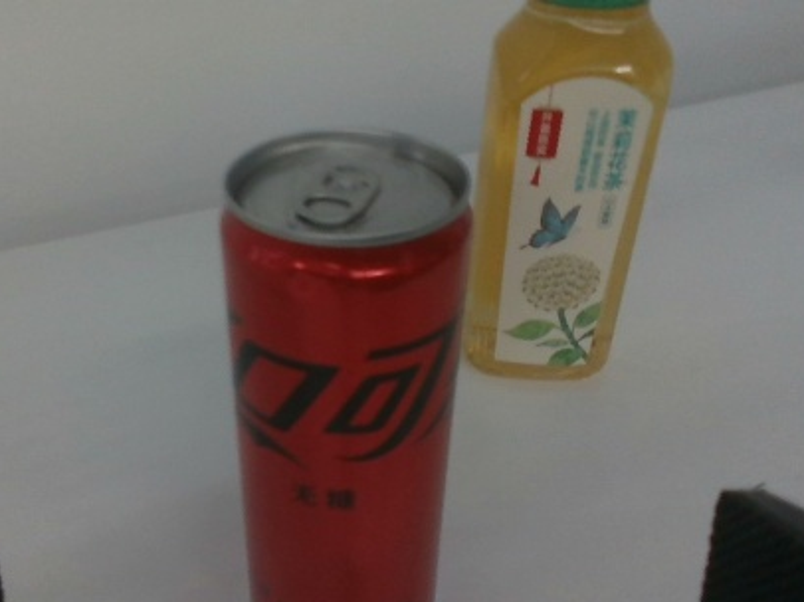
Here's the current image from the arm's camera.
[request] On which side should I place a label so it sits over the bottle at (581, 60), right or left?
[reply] right
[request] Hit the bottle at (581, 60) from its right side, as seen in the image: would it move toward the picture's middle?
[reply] yes
